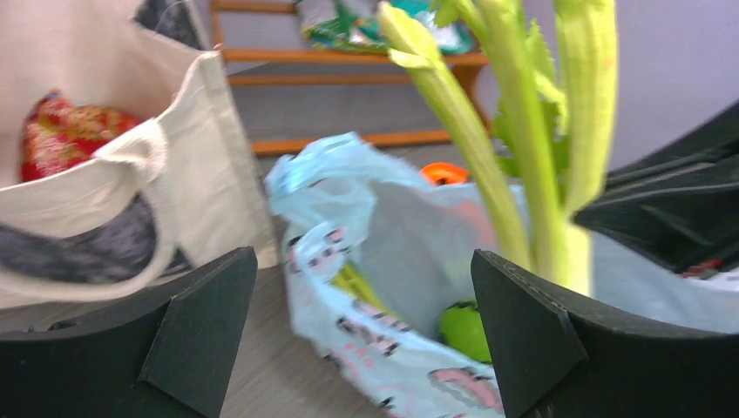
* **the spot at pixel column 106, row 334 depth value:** 2.6in
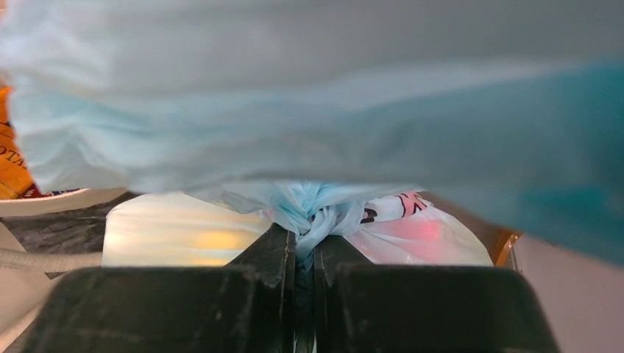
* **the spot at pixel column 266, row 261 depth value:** 3.3in
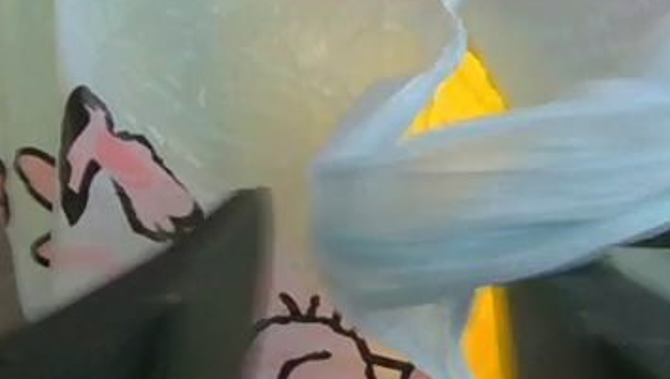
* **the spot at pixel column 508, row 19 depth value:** 11.3in
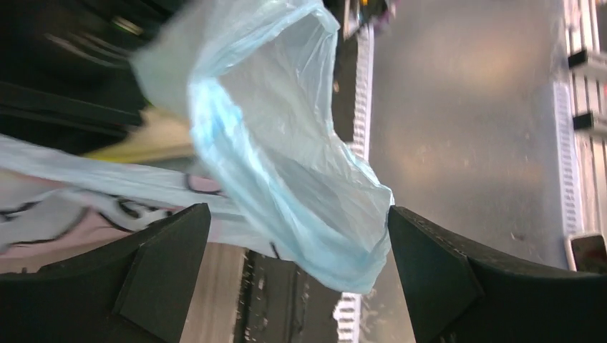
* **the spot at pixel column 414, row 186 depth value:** 15.9in
